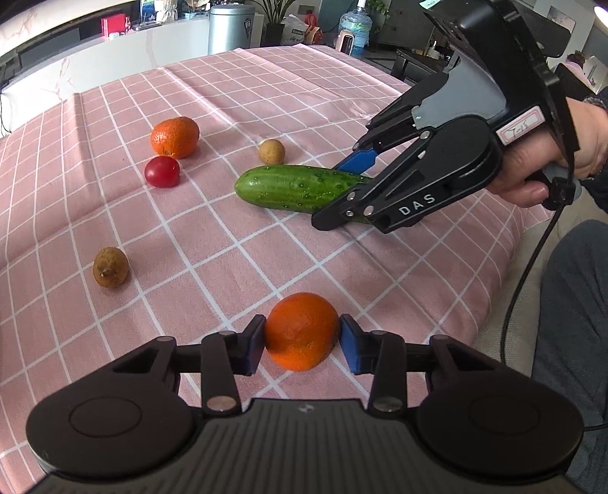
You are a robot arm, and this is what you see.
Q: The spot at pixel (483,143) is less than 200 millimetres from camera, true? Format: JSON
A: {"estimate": true}
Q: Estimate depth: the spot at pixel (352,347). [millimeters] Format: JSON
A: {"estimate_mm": 117}
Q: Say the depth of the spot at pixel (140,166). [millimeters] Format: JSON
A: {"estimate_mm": 231}
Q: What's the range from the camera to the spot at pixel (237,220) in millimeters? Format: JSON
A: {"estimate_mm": 215}
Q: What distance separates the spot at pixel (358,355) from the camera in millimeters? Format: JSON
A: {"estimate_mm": 108}
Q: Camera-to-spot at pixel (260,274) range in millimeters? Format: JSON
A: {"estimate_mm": 192}
